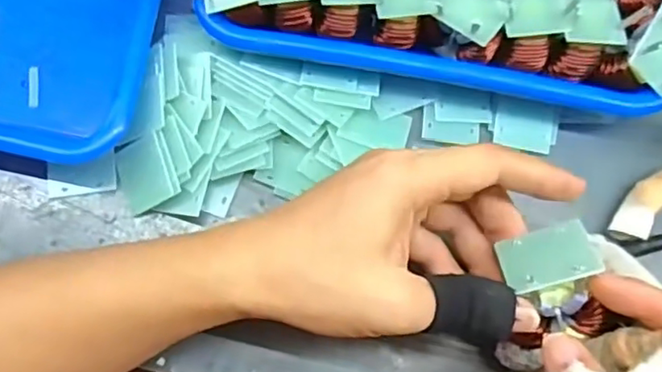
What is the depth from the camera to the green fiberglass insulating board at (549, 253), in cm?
24.3
